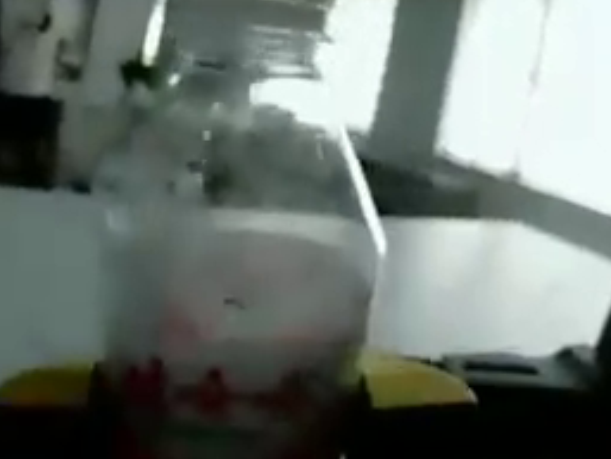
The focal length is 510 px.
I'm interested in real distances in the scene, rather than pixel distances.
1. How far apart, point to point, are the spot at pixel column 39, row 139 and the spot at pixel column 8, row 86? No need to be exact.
1 foot
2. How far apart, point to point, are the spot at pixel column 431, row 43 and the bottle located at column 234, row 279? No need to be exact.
10 feet
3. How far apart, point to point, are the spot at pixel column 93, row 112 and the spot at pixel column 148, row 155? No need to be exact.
9 feet
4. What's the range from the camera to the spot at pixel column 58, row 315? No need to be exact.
2 feet
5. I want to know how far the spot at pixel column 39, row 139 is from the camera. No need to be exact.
8 feet
